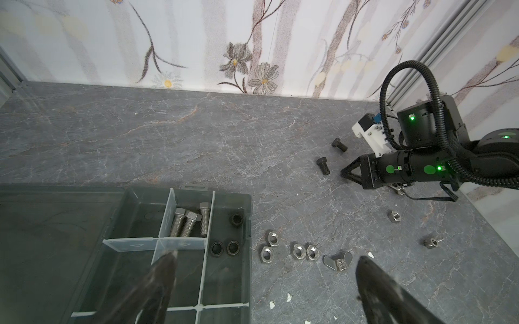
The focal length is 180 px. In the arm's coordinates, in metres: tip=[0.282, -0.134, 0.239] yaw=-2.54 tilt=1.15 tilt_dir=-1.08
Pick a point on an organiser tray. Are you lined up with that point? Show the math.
Organiser tray: at (246, 224)
Spot straight below the gripper: (225, 296)
Error right in the image ≈ 0.018 m
Error up in the image ≈ 0.087 m
Image right, in the arm's axes = (cos(yaw), sin(yaw)) = (cos(-2.54), sin(-2.54)) = (-0.824, -0.566)
Image up, in the arm's axes = (-sin(yaw), cos(yaw)) = (0.566, -0.824)
Move = error right × image right + error up × image up = 0.018 × (-0.824, -0.566) + 0.087 × (0.566, -0.824) = (0.034, -0.082) m
Goal = tip + move = (0.282, -0.134) + (0.034, -0.082) = (0.316, -0.216) m
Distance to move = √(0.034² + (-0.082)²) = 0.089 m
Lined up (within 0.02 m)? 0.089 ≥ 0.02, so no
